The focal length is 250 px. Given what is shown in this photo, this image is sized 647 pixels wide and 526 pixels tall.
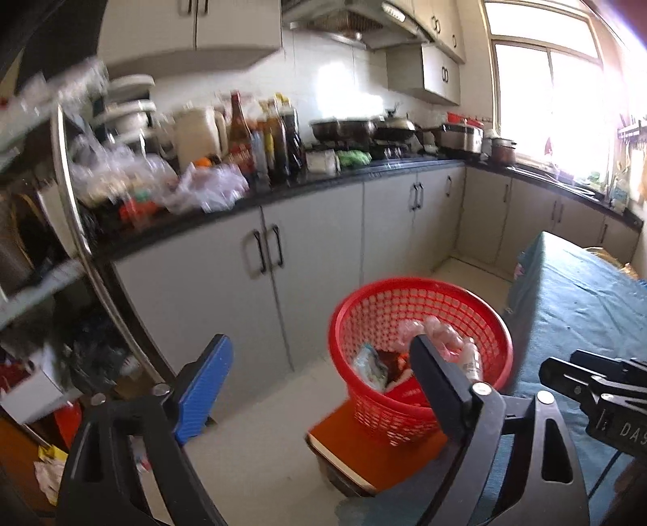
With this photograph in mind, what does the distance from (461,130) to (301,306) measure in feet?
5.123

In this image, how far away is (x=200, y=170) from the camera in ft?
1.565

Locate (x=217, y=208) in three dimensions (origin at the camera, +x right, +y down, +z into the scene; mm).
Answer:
(-231, -135, 507)

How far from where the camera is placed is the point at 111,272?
0.404 m

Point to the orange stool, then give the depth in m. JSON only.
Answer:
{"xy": [364, 449], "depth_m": 0.279}

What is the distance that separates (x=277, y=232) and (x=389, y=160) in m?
0.642

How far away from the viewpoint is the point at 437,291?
319 millimetres

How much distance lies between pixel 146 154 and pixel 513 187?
6.423 feet

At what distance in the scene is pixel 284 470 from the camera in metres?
0.643

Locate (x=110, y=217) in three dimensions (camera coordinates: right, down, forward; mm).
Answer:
(-481, -119, 406)

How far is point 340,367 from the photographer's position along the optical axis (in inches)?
8.33

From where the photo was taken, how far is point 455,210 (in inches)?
59.07

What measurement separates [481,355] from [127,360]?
77.1 centimetres

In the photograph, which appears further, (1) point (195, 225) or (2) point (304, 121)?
(2) point (304, 121)

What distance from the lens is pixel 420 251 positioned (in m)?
1.339

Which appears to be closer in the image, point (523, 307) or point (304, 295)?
point (523, 307)

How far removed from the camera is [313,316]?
90.9cm

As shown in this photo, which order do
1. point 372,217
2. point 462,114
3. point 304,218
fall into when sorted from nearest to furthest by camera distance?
point 304,218 < point 372,217 < point 462,114
